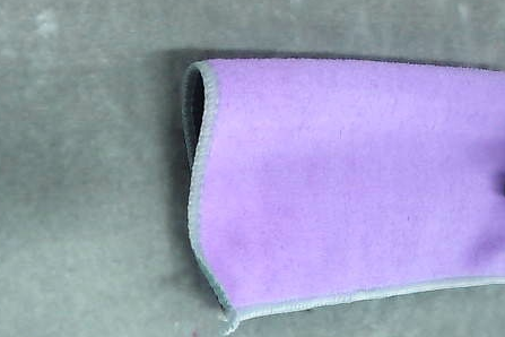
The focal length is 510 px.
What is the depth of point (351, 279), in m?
0.278
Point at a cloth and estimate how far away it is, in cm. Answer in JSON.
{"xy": [346, 182], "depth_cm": 26.8}
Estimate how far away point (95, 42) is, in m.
0.219
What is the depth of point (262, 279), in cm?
24.6
